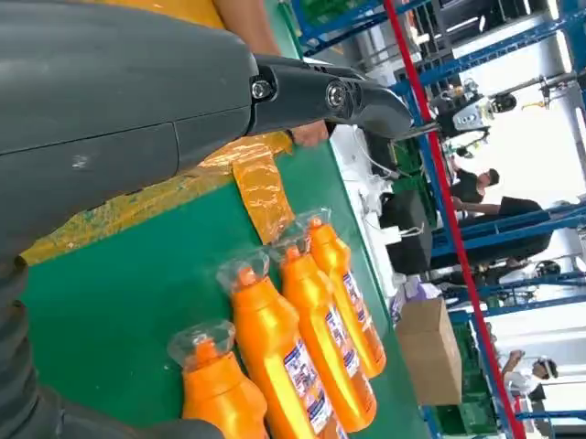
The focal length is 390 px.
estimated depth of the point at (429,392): 40.2 inches.
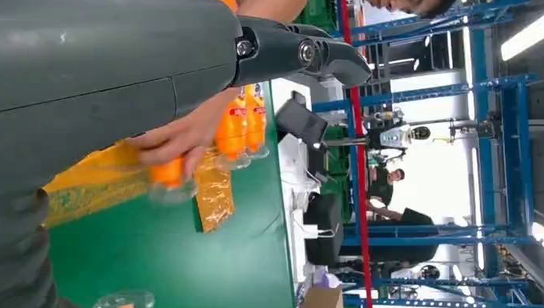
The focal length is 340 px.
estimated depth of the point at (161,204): 19.4 inches.
